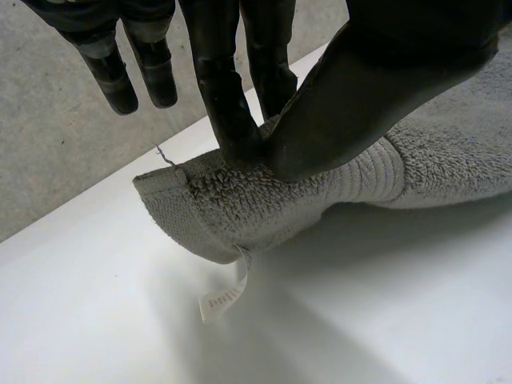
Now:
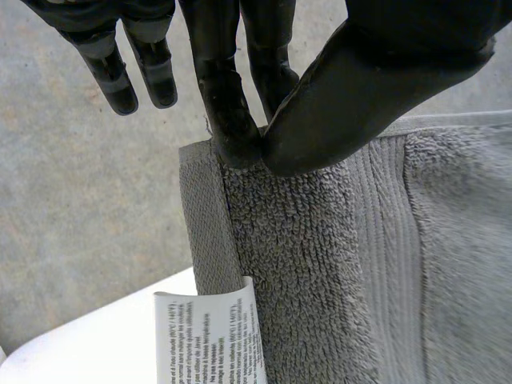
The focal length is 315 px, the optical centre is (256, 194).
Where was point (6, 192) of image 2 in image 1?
out of view
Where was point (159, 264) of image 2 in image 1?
[63, 183]
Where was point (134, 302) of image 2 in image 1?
[41, 226]
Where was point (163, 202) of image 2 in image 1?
[46, 111]
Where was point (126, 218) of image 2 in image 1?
[4, 136]
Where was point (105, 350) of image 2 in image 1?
[9, 276]
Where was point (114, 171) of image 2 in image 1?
out of view
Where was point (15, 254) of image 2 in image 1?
out of view
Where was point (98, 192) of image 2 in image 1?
out of view
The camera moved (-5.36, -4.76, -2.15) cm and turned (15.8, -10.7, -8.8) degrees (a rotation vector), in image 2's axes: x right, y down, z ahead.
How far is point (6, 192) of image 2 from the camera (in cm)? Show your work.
Match in image 1: out of view, so can't triangulate
Depth ~ 57.6 cm
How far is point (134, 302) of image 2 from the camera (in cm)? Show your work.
Match in image 1: (41, 226)
Lens distortion: small
Without the rotation = (41, 226) rotated by (-15.8, 10.7, 8.8) degrees = (101, 282)
Disparity in x = 101 - 134 = -33 px
Pixels from centre = 101 - 256 = -155 px
Depth = (focal length * move right - pixels from centre * move ahead) / disparity = (315 * (-5.36) - (-155) * (-2.15)) / (-33) = (-1688.4 - 333.25) / (-33) = -2021.65 / (-33) = 61.3 cm
